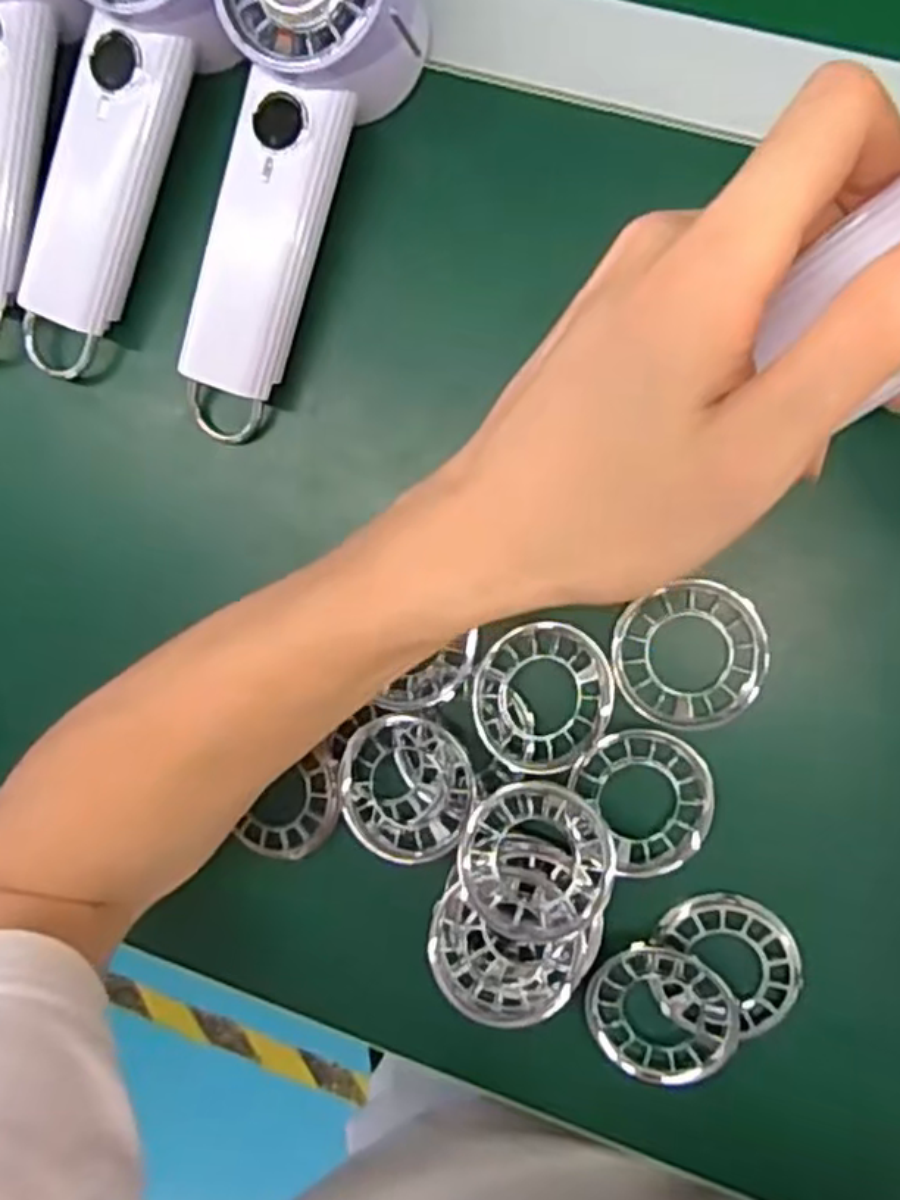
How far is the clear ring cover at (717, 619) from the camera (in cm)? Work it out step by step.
Opposite edges: (610, 654), (770, 654)
True size ≈ 6.3 cm
Size in the image = 770 − 610 = 160 px
Focal length ≈ 900 px
Distance = focal length × true size ÷ size in the image = 900 × 6.3 ÷ 160 = 35.4 cm
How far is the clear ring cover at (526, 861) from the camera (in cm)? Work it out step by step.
Opposite edges: (535, 781), (535, 942)
True size ≈ 6.2 cm
Size in the image = 942 − 781 = 161 px
Distance = focal length × true size ÷ size in the image = 900 × 6.2 ÷ 161 = 34.7 cm
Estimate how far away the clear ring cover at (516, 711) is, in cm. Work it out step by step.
Opposite edges: (545, 620), (544, 777)
True size ≈ 6.2 cm
Size in the image = √((545 − 544)² + (777 − 620)²) = 157 px
Distance = focal length × true size ÷ size in the image = 900 × 6.2 ÷ 157 = 35.5 cm
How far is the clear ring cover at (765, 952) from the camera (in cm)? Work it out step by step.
Opposite edges: (687, 898), (786, 1016)
True size ≈ 6.1 cm
Size in the image = √((786 − 687)² + (1016 − 898)²) = 154 px
Distance = focal length × true size ÷ size in the image = 900 × 6.1 ÷ 154 = 35.6 cm
